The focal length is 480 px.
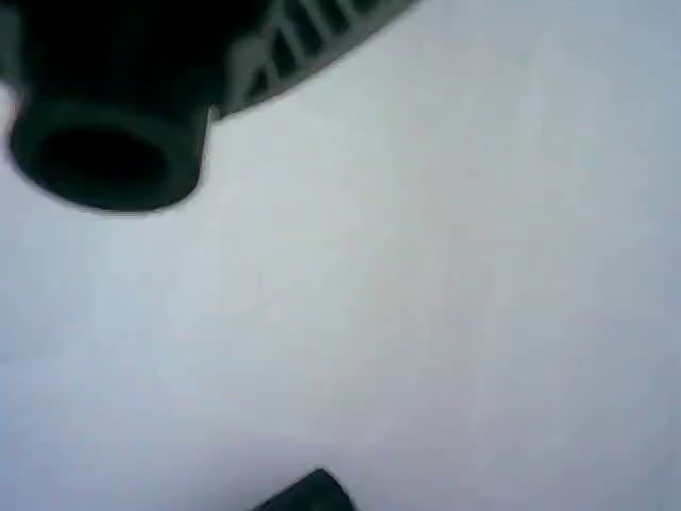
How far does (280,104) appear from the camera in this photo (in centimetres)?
23.5

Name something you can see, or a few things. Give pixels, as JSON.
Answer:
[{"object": "sleeve", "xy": [108, 160]}]

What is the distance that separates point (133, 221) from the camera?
251mm
